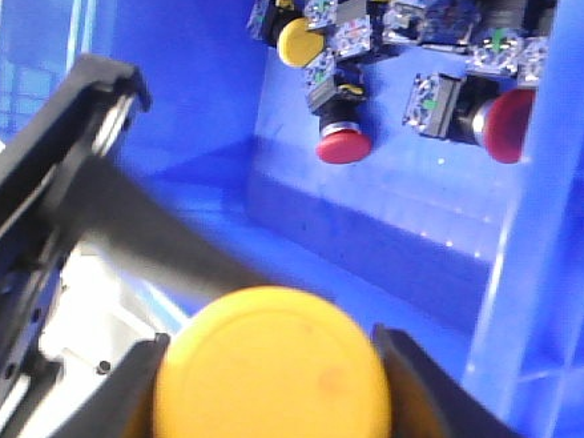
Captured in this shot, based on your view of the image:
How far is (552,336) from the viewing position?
0.586ft

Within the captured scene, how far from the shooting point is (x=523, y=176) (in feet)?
0.56

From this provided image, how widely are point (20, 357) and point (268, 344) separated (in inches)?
3.79

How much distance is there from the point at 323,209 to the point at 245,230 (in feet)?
0.30

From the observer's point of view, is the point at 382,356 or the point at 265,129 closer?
the point at 382,356

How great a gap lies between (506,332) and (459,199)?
229 mm

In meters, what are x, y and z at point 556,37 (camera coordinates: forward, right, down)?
(0.168, 0.066, -0.045)

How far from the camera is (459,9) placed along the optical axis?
1.157 ft

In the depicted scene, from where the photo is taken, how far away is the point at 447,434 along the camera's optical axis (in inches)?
3.19

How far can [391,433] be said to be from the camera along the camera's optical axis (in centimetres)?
10.2

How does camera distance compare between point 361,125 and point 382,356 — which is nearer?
point 382,356

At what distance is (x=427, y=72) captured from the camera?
41.8 cm

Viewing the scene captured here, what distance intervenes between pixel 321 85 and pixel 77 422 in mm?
400

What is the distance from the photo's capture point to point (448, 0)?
35.7 centimetres

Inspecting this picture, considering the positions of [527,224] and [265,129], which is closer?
[527,224]

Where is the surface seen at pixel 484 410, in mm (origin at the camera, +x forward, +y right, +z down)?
(88, 25, 25)

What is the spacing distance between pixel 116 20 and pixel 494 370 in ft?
1.41

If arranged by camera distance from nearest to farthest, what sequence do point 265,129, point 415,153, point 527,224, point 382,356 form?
point 382,356
point 527,224
point 415,153
point 265,129

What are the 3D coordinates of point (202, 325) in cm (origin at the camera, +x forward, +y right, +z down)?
(11.5, -1.6, 1.9)

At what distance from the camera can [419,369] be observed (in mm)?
97

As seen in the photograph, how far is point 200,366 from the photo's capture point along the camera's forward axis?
111mm

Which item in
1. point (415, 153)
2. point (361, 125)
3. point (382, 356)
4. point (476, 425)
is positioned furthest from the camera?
point (361, 125)
